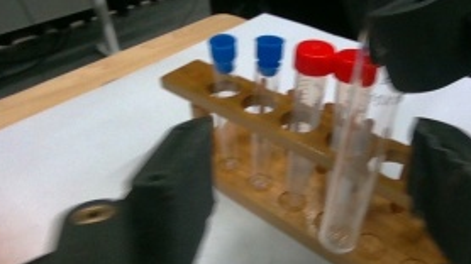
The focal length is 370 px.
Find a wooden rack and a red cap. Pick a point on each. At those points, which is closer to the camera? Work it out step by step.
Wooden rack: at (395, 261), depth ≈ 22.1 cm
Red cap: at (314, 51), depth ≈ 18.1 cm
Depths: 18.1 < 22.1
Closer to the camera: red cap
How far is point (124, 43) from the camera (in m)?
1.896
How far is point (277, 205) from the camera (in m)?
0.256
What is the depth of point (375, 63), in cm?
9.4
